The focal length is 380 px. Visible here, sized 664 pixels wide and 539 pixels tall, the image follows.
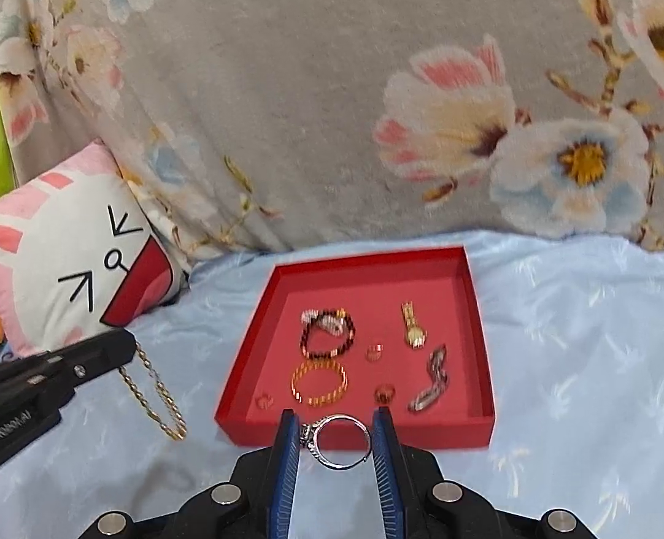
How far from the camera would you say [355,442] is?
0.30 meters

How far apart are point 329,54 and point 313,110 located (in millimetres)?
81

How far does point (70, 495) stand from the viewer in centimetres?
29.3

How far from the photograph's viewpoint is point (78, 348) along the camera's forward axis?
0.15 metres

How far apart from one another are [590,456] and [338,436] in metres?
0.22

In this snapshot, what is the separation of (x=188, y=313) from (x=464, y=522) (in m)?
0.54

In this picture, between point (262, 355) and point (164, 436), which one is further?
point (262, 355)

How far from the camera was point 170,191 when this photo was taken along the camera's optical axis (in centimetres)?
62.4

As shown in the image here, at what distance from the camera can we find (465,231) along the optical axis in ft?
1.70

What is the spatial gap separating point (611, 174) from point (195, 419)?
0.58 meters

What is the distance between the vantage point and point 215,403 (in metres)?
0.39

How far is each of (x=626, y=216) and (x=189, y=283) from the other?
758 mm

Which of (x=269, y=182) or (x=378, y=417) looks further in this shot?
(x=269, y=182)

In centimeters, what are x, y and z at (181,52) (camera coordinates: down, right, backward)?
(-31.0, -20.5, -43.7)

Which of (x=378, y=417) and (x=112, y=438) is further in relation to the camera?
(x=112, y=438)

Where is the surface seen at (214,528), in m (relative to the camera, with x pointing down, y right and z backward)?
(0.051, -0.024, -0.060)

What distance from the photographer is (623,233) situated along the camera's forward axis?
418 mm

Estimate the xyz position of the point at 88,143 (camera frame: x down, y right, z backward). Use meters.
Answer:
(-0.283, -0.499, -0.642)

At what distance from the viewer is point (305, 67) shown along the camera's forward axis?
16.59 inches

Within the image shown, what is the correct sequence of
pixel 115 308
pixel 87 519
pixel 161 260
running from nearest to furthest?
pixel 87 519, pixel 115 308, pixel 161 260

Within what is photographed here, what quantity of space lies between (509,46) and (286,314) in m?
0.42

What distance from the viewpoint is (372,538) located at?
231 millimetres

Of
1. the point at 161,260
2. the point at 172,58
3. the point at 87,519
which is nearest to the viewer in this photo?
the point at 87,519
